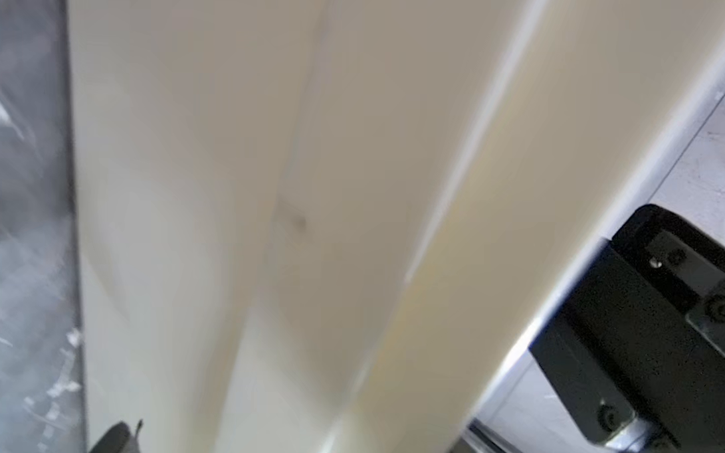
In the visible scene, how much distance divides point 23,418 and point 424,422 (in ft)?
0.385

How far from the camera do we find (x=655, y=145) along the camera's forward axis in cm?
4.9

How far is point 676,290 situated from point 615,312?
0.020 m

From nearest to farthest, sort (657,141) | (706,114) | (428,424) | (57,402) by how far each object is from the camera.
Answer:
(657,141)
(428,424)
(57,402)
(706,114)

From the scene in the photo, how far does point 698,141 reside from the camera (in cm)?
52.8

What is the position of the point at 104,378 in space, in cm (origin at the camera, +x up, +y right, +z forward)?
(-4.1, -7.4, 11.8)

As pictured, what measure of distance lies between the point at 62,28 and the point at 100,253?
47 mm

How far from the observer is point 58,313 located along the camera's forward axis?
108mm

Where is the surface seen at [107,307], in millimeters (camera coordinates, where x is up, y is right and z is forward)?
(-19, -64, 103)

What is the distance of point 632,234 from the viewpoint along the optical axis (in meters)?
0.190

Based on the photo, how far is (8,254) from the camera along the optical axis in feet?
0.287

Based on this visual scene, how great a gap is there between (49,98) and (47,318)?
57 millimetres

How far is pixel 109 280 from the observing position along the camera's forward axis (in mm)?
98

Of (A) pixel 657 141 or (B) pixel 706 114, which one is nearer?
(A) pixel 657 141

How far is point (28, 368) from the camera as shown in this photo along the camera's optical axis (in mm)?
108

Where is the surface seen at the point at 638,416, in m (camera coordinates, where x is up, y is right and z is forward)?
(-0.053, 0.080, 0.156)

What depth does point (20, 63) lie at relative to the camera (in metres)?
0.072

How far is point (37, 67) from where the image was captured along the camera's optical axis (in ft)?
0.246

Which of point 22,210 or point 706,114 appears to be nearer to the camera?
point 22,210

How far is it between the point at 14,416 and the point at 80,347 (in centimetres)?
2.3

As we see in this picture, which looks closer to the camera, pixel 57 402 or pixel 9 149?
pixel 9 149

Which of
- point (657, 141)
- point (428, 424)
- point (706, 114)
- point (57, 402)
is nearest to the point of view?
point (657, 141)

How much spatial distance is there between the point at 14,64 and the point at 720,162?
2.024 feet
